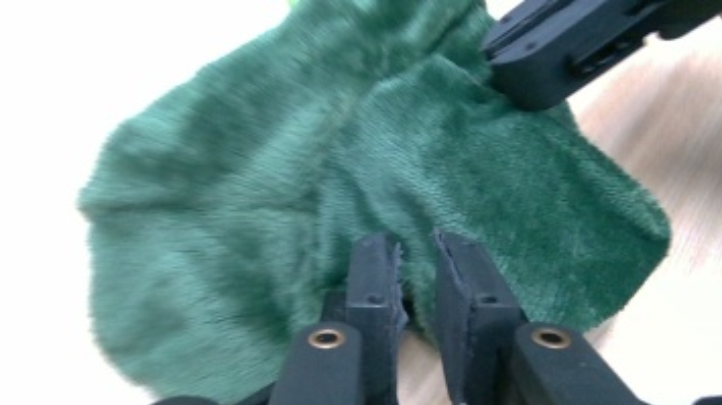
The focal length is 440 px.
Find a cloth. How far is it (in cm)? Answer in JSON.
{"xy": [273, 192], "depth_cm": 14.8}
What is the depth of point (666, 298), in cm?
17.4
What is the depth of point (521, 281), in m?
0.135
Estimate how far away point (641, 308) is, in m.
0.171
